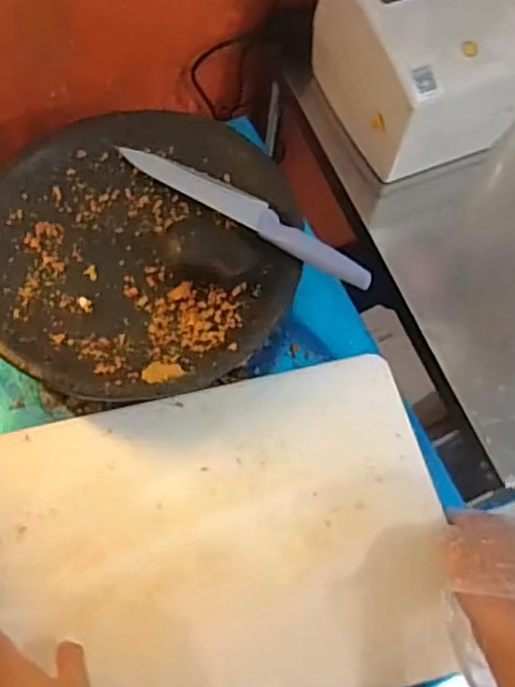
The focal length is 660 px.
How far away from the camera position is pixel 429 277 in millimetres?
1466

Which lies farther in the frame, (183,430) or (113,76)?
(113,76)

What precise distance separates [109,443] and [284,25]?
59.8cm

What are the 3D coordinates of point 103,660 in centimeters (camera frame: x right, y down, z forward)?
(-13.7, 28.0, 58.5)

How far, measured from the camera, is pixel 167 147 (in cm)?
75.5

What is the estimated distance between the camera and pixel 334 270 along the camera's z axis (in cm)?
66.7

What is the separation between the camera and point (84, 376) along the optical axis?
24.58 inches

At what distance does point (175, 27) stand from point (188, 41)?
29mm

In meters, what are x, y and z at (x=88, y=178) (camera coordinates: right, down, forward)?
(-0.196, -0.190, 0.743)

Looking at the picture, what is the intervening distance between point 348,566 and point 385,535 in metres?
0.05

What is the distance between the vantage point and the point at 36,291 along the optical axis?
68.1cm

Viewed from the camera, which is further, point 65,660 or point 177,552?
point 177,552

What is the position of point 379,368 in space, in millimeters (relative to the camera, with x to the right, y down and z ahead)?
(126, 26, 710)

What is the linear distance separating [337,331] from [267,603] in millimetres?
300

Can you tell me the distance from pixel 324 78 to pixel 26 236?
43.1cm

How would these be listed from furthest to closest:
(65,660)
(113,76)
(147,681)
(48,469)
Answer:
(113,76), (48,469), (147,681), (65,660)

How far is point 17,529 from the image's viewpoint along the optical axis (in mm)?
620

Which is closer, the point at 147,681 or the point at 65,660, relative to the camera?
the point at 65,660

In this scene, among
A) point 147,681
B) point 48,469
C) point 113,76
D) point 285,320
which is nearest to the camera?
point 147,681

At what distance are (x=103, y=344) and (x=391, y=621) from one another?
37.4 centimetres

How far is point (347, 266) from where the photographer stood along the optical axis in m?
0.66

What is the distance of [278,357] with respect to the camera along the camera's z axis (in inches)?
28.69

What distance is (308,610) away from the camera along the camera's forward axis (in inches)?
24.10
